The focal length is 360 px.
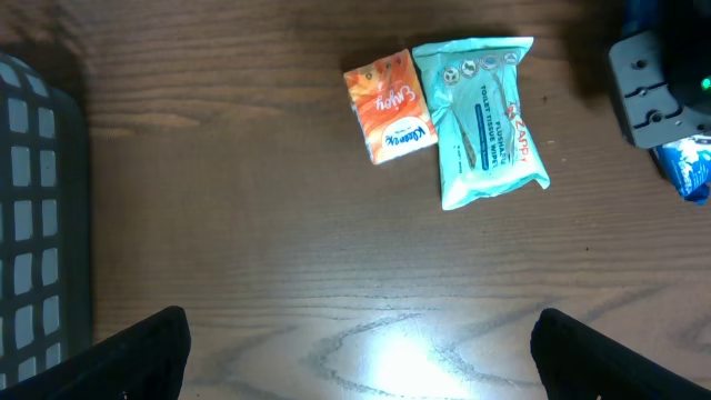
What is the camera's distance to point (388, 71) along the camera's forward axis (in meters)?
0.271

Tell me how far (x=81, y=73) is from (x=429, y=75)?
0.304m

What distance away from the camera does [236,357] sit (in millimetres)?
315

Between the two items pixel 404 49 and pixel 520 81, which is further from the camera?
pixel 520 81

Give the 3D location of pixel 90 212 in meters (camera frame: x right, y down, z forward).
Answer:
(-0.240, 0.010, 0.320)

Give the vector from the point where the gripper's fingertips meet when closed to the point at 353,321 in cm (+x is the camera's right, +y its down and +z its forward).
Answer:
(-0.3, 6.9, 21.3)

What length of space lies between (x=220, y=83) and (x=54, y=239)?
0.176 metres

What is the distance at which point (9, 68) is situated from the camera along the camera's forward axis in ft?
0.808

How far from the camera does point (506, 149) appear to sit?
0.253m

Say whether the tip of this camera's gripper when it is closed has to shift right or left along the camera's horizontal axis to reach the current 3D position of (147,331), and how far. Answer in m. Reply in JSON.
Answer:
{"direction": "left", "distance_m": 0.048}

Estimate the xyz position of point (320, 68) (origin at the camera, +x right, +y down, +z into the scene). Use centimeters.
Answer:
(-3.2, -11.2, 30.5)

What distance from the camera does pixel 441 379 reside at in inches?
12.00

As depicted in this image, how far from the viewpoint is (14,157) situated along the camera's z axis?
0.238m

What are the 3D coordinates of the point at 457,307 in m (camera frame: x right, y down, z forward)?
(0.083, 0.089, 0.302)

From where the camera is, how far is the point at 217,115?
12.25 inches

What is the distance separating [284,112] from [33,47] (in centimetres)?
23.6

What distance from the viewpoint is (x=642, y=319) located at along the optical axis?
29.3 centimetres

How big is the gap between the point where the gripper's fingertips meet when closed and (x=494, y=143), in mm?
201

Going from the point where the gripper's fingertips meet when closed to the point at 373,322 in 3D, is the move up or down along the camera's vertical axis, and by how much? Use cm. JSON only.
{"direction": "down", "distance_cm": 7.0}

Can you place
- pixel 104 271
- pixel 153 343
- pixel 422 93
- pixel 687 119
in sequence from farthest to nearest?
pixel 104 271 > pixel 422 93 > pixel 687 119 > pixel 153 343

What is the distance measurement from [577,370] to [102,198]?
368 mm

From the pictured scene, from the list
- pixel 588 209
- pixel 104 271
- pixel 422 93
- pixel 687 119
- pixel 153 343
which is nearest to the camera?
pixel 153 343

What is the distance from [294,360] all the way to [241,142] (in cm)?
19.4

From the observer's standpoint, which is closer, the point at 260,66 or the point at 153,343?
the point at 153,343

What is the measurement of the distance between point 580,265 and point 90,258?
42.4cm

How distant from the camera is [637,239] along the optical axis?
0.292 meters

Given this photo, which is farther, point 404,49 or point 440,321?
point 440,321
